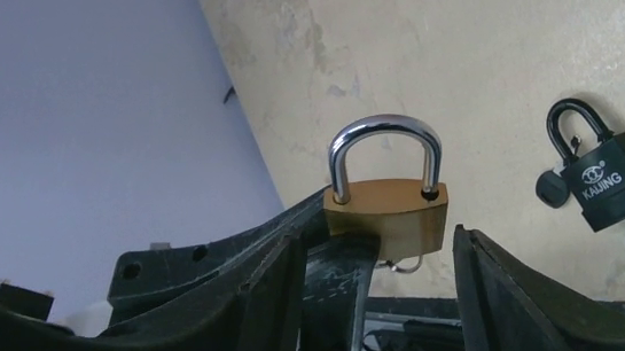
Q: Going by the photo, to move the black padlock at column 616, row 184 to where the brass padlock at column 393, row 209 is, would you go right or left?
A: left
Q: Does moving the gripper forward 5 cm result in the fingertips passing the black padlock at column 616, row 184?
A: no
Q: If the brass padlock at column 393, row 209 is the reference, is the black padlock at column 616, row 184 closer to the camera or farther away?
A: farther
